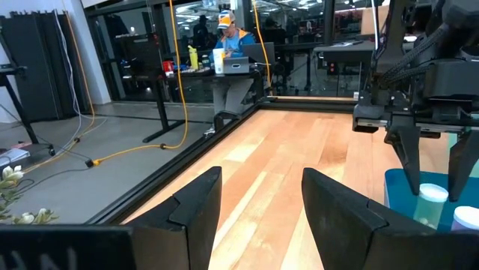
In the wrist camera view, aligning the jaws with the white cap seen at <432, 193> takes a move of 0.187m right and 0.084m down.
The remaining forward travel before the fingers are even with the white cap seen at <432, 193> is 0.117m.
